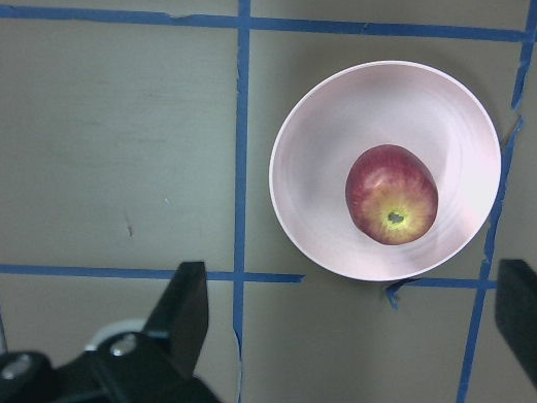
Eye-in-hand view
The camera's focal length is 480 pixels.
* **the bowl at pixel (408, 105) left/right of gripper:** right
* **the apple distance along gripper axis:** 201 millimetres
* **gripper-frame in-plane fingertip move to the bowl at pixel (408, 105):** right 62 millimetres, then up 29 millimetres
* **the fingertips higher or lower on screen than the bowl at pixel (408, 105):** lower
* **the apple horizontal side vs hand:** right
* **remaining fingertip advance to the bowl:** 265 millimetres
